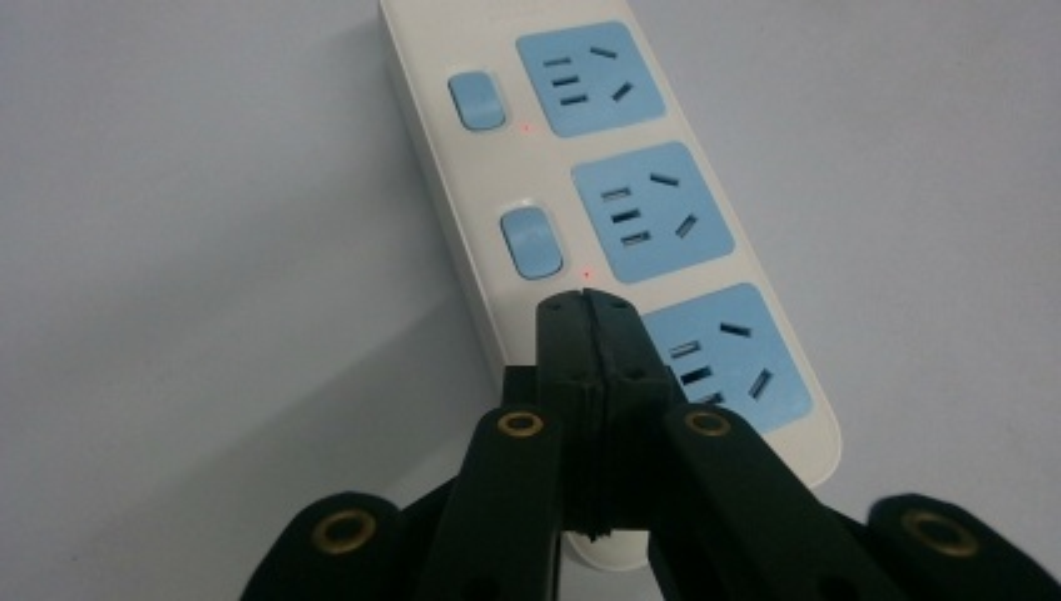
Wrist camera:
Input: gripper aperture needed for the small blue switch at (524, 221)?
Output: 0.4 in.
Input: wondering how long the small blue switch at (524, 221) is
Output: 0.7 in.
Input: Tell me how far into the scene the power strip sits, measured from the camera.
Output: 5.3 in.
